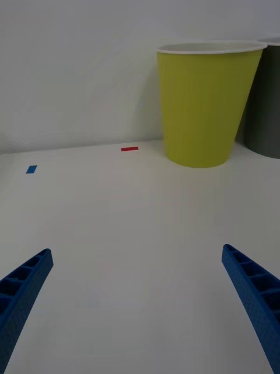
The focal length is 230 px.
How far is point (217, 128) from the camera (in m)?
0.45
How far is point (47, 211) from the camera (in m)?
0.41
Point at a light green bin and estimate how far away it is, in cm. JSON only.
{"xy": [204, 105], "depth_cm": 41.7}
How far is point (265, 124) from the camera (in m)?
0.51
